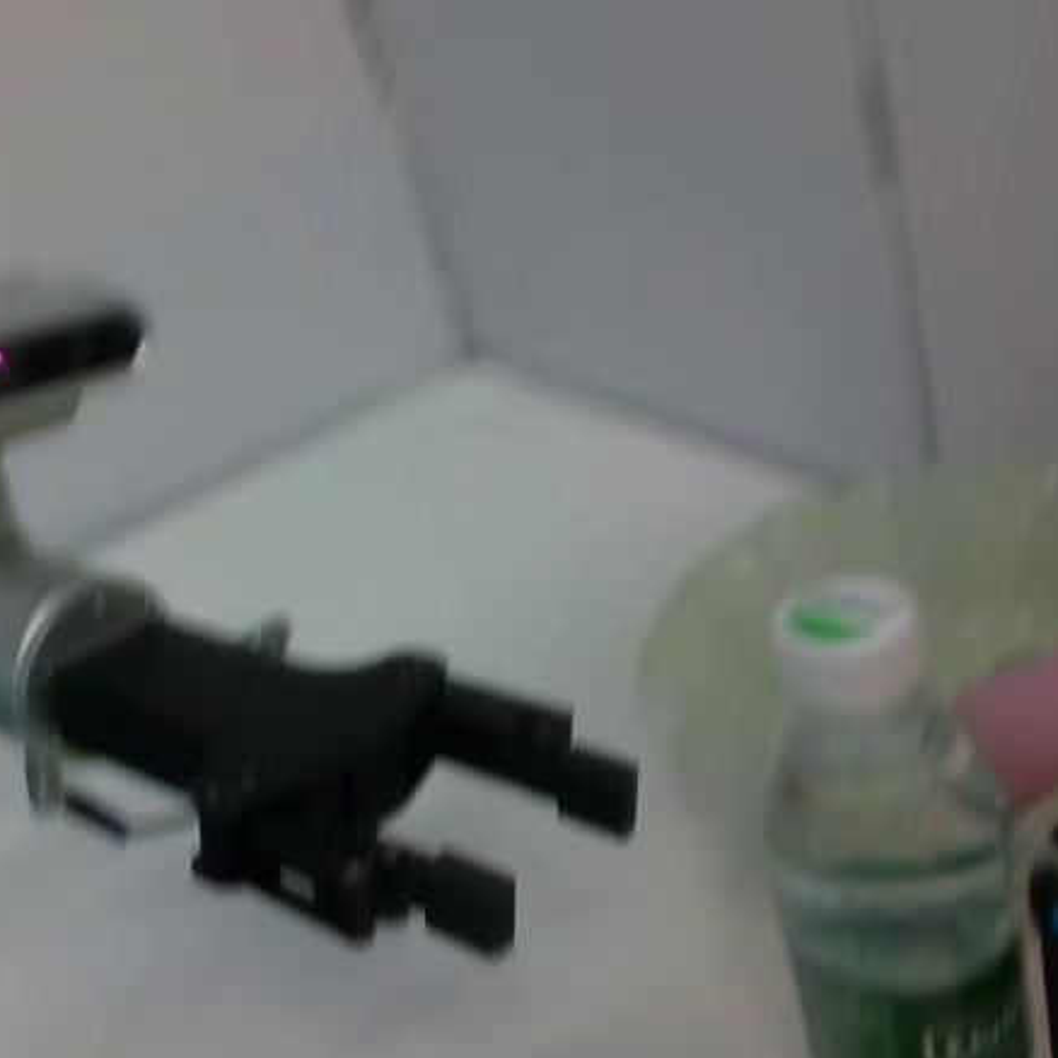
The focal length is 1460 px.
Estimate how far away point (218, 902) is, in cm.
60.7
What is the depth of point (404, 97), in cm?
85.5
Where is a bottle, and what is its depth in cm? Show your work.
Pixel: (887, 815)
Opposite edges: (772, 880), (1012, 858)
Apparent size = sqrt((1012 - 772)**2 + (880 - 858)**2) = 241 px
Real size ~ 5.7 cm
Depth = focal length * real size / apparent size = 1460 * 5.7 / 241 = 34.5 cm
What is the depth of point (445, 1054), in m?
0.499
